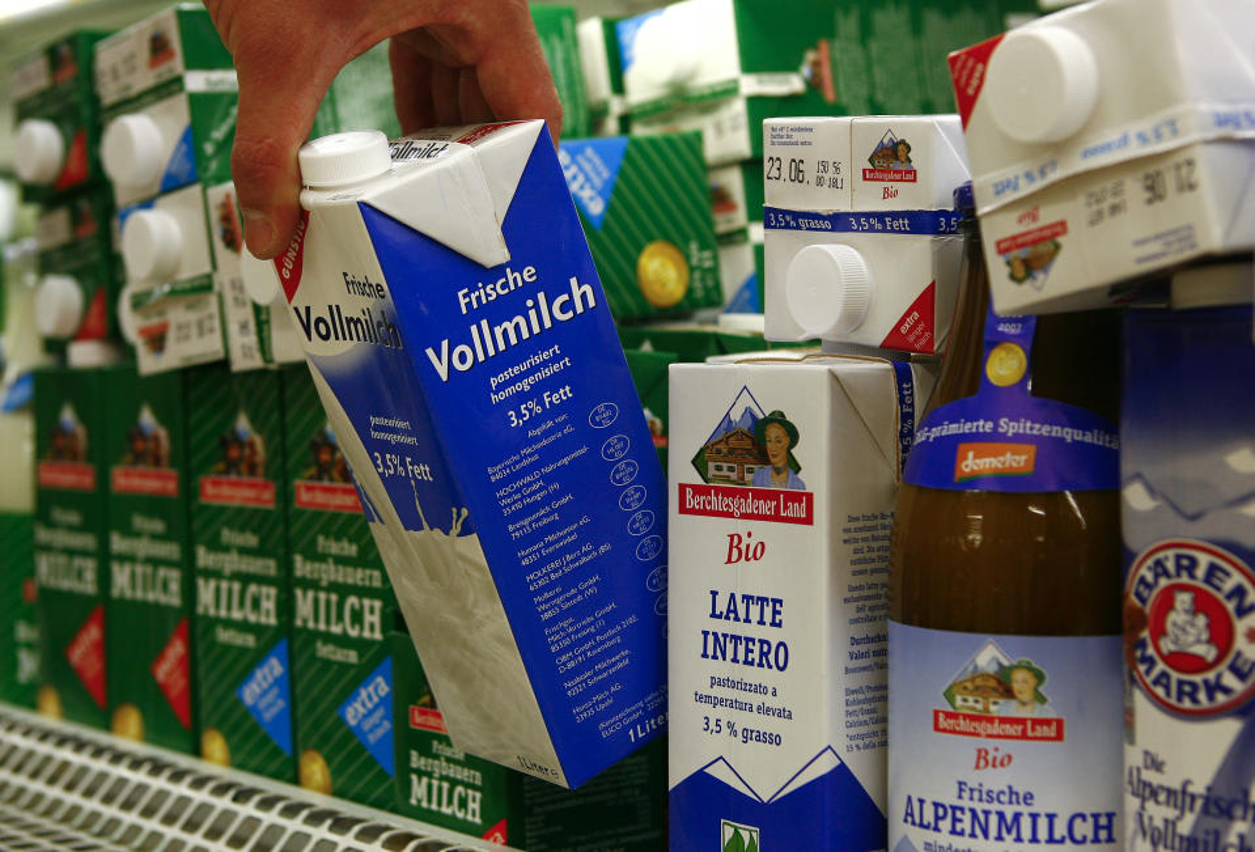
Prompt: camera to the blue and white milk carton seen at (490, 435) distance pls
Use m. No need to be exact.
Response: I'd say 0.72 metres.

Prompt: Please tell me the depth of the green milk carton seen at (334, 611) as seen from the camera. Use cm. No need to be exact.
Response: Roughly 97 centimetres from the viewpoint.

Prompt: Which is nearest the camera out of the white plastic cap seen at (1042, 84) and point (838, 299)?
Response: The closer one is the white plastic cap seen at (1042, 84).

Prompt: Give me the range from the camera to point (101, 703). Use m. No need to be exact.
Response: Roughly 1.15 metres from the viewpoint.

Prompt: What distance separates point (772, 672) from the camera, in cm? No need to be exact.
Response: I'd estimate 73 centimetres.

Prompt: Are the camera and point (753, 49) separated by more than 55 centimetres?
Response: Yes.

